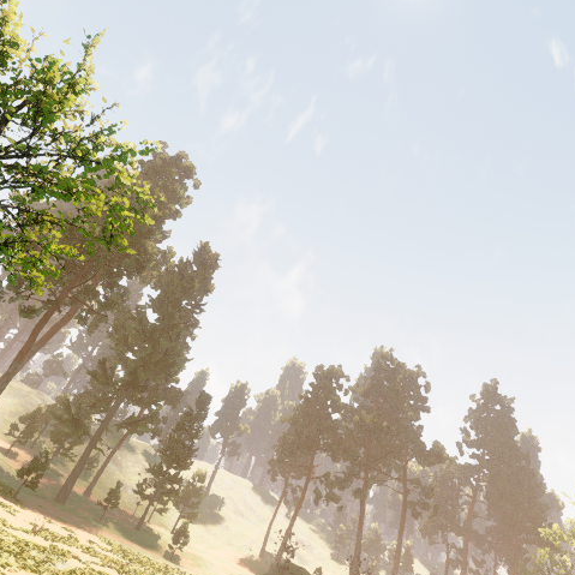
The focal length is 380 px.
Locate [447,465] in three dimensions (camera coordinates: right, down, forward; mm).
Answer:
(31847, 35393, 74506)

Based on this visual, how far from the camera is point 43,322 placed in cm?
3319

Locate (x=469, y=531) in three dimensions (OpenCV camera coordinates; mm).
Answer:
(31098, 41474, 63348)

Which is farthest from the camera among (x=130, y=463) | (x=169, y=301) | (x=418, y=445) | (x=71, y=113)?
(x=130, y=463)

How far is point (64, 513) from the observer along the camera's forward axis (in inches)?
1353

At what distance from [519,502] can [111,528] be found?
2420 inches

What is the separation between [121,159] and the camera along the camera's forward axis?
7.87m

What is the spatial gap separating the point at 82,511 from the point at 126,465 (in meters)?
37.1

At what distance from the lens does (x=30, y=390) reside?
78890 millimetres

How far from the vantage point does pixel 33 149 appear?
728 centimetres

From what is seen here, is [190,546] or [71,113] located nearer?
[71,113]

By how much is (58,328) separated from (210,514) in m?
47.5

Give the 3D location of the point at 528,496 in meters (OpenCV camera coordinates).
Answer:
(40.45, 35.01, 62.11)

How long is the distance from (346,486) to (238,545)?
79.4ft

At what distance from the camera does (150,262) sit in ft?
136

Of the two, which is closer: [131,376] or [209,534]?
[131,376]

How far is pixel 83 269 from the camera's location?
36.9m

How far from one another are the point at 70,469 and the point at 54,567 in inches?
1854

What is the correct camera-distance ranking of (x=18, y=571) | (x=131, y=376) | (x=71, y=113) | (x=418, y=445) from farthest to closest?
(x=418, y=445) → (x=131, y=376) → (x=18, y=571) → (x=71, y=113)

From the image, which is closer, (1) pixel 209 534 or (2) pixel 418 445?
(2) pixel 418 445

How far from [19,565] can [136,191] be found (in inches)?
619

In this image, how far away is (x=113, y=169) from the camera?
23.6ft

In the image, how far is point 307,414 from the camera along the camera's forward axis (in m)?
56.0
